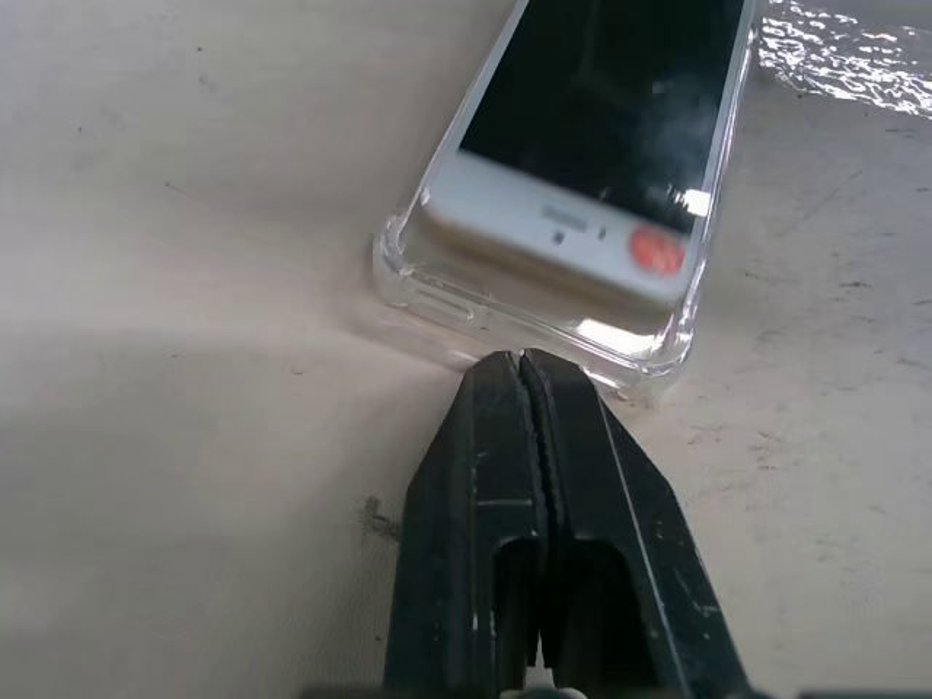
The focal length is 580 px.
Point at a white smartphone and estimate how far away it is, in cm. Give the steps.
Pixel: (580, 159)
Edges: (466, 96), (725, 156)
Span in pixels = √((725 − 466)² + (156 − 96)²) = 266 px
Real span ≈ 5.3 cm
Distance from the camera = focal length × real span ÷ span in pixels = 580 × 5.3 ÷ 266 = 11.6 cm
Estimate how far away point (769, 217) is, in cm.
12.8
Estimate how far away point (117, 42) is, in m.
0.130
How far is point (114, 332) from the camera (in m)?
0.098
